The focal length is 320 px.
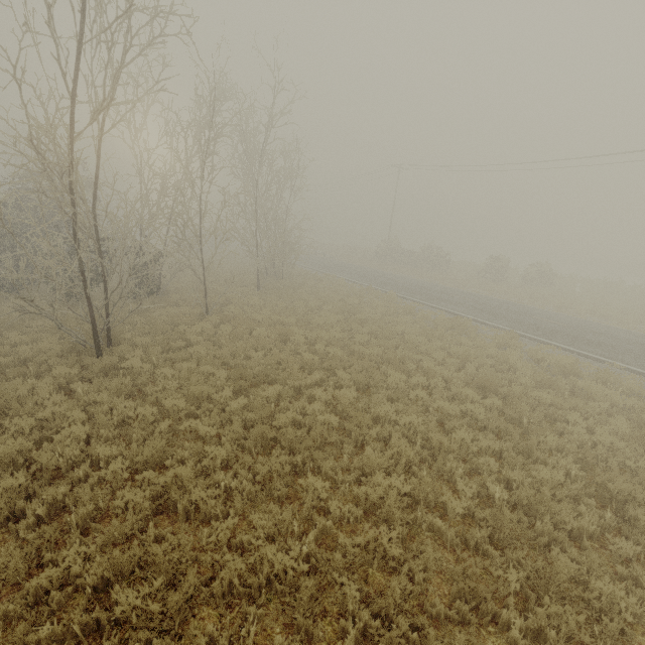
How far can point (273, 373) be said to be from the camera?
9953 mm

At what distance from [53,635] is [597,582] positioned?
6.90 m

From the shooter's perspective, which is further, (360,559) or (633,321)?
(633,321)

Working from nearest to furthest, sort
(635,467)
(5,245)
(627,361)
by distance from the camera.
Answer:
(635,467), (627,361), (5,245)

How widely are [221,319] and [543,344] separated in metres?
14.8

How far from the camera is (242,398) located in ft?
26.6

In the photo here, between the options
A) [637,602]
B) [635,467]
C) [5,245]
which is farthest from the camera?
[5,245]

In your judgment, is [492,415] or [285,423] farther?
[492,415]

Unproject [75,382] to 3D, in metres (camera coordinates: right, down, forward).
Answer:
(-6.49, 1.57, 8.45)

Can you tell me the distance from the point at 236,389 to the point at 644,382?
14.2 m

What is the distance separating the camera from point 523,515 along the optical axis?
559 cm

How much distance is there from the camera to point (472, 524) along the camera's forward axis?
5656 millimetres

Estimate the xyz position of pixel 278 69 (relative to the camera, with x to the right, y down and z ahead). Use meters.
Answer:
(-2.28, -13.16, 16.75)

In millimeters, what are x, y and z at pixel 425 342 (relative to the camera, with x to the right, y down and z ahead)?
(4282, 815, 13367)

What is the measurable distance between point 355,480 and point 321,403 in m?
2.29

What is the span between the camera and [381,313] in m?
17.9

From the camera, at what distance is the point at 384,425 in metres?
7.75

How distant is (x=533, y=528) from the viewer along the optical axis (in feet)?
18.1

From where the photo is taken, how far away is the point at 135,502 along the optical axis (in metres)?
5.19

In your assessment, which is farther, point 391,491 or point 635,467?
point 635,467

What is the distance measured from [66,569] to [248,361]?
22.0ft
